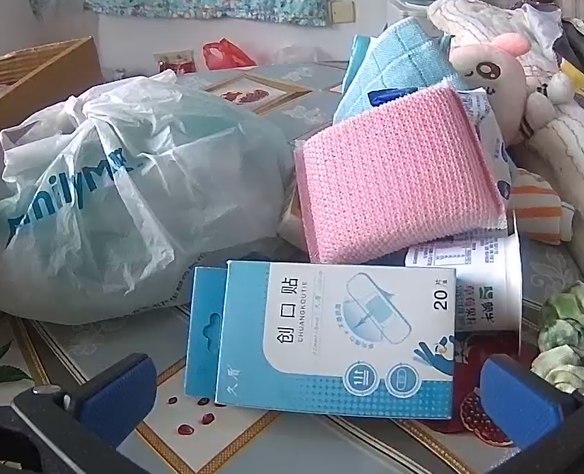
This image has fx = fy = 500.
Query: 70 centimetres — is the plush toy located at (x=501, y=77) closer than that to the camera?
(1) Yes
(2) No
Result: (1)
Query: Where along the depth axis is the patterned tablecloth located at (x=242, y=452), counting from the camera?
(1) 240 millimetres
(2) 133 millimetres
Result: (1)
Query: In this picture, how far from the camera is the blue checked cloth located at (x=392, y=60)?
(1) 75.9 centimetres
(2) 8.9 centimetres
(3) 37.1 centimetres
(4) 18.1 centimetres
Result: (3)
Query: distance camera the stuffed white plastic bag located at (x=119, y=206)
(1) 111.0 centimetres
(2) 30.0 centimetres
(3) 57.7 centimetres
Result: (2)
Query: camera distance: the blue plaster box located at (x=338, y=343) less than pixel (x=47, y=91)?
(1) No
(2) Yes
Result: (2)
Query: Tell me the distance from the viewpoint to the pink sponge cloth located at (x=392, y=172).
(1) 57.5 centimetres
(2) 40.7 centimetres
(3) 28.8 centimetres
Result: (3)
